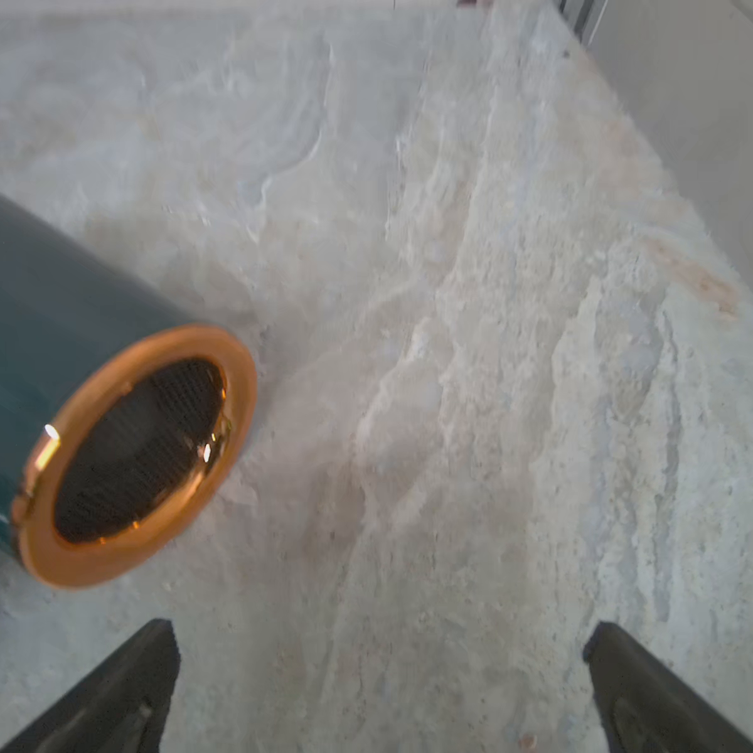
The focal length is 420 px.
gap between jaw tips and the dark green hair dryer? (in m) Use a full sentence.
From the end effector fingertips to the dark green hair dryer it is 0.084 m.
